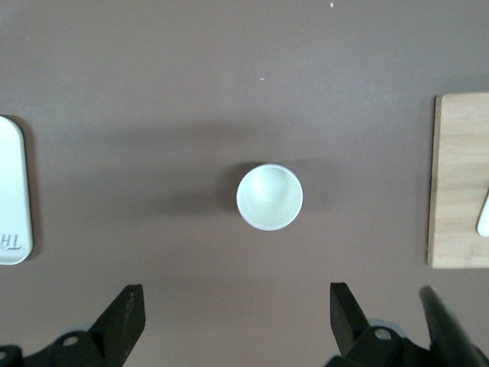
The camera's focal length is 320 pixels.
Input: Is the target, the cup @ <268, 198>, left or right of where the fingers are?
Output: right
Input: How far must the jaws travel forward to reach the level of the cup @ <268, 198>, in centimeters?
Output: 27.6
